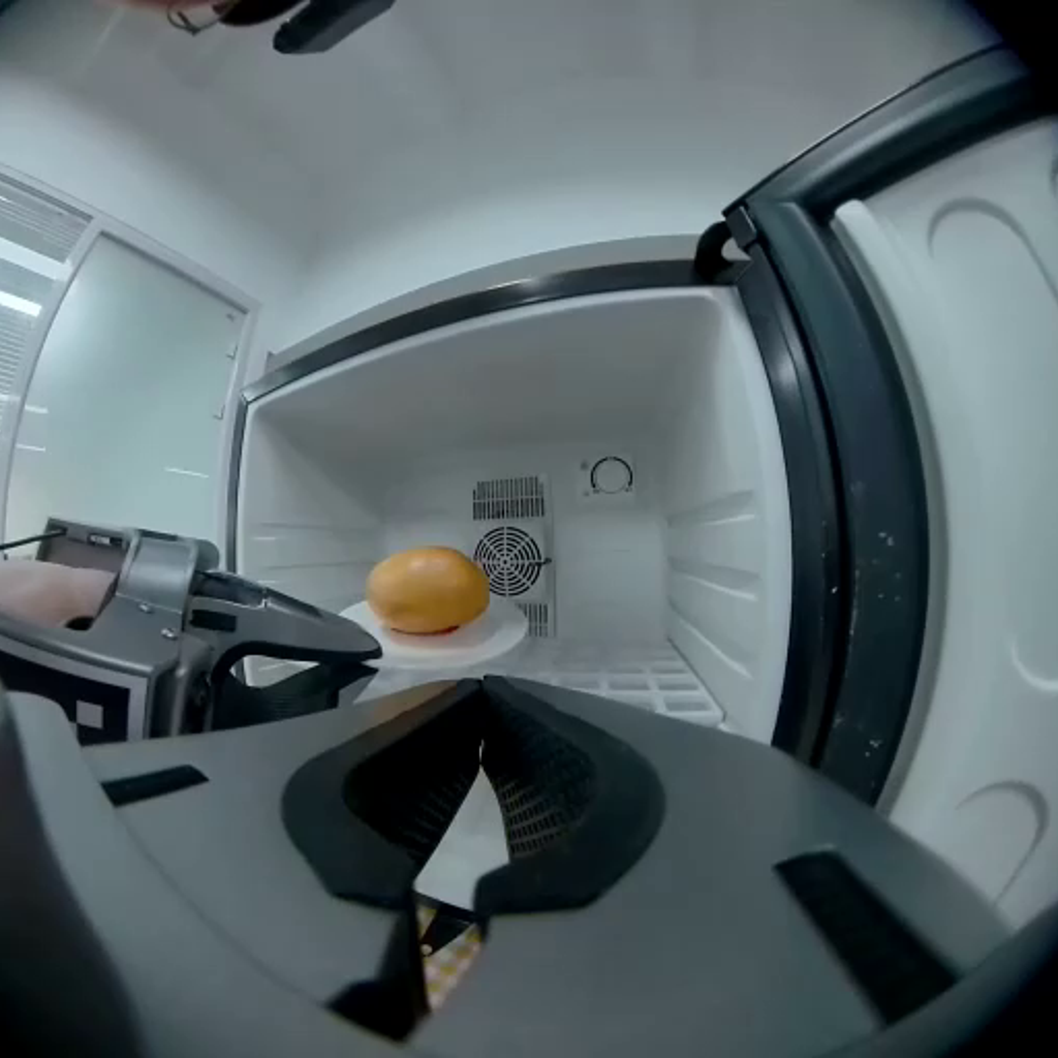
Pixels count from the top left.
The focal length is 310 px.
(1) For a 3 inches opening, is the food at pixel (422,589) narrow enough?
Solution: yes
(2) How long is the food at pixel (422,589) from one end to the other? (in inches)
Solution: 3.3 inches
(3) need distance the food at pixel (422,589) to the fridge at pixel (753,494)
(in inches)
Solution: 7.8 inches
(4) Checking: how far is the food at pixel (422,589) from my camera right now? (in inches)
Solution: 7.9 inches
